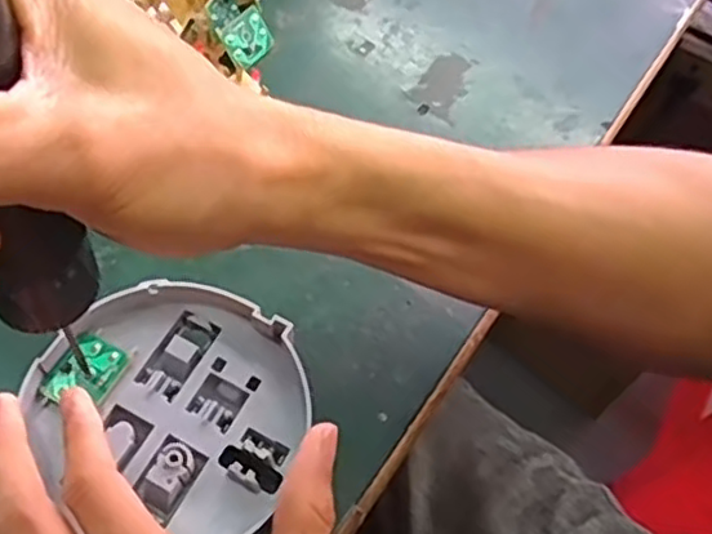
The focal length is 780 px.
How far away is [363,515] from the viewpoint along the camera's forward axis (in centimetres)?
29.4

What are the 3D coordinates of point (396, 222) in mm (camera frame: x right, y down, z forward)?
(12, -13, 231)

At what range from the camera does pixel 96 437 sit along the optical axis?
263mm

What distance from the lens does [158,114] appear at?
168 millimetres

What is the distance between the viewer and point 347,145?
21.2 cm

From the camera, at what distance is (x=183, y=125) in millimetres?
173

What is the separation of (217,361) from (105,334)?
4.7 centimetres

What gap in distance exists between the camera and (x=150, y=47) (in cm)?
17.2

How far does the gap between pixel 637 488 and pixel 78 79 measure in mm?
981

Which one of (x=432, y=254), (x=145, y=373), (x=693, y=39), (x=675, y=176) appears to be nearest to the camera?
(x=432, y=254)

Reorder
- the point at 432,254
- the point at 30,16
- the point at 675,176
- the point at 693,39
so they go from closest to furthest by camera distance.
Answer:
the point at 30,16
the point at 432,254
the point at 675,176
the point at 693,39

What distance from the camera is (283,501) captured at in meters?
0.262

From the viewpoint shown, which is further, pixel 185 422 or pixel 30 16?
pixel 185 422

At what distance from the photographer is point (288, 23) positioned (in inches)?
16.96

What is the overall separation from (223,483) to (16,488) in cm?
7.1

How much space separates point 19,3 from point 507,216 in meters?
0.149

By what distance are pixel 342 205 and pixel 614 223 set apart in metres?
0.094

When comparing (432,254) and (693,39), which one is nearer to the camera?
(432,254)

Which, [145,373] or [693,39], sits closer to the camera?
[145,373]

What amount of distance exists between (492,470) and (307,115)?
0.414m

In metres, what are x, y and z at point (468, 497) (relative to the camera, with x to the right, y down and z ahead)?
(0.079, 0.162, 0.562)

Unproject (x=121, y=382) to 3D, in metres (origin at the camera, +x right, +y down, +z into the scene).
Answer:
(-0.089, 0.044, 0.294)

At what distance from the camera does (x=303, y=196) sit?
0.676 ft
